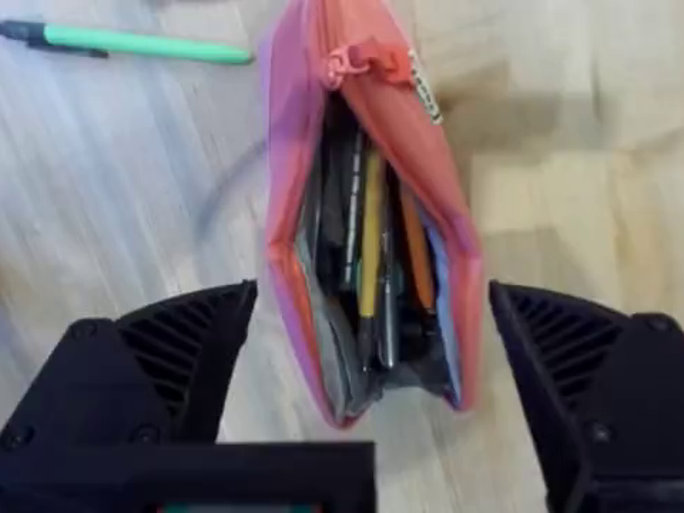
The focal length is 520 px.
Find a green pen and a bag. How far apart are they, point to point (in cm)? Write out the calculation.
Green pen: at (59, 37), depth ≈ 29.0 cm
Bag: at (372, 240), depth ≈ 28.6 cm
Offset in the image plane ≈ 20.8 cm
Depth offset = 29.0 - 28.6 = 0.4 cm
Straight-line distance = √(offset in the image plane² + depth offset²) = √(20.8² + 0.4²) = 20.8 cm
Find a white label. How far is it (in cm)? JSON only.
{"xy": [423, 90], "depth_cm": 24.2}
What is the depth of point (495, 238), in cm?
32.1
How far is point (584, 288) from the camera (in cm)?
32.8
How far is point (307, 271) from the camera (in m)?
0.248
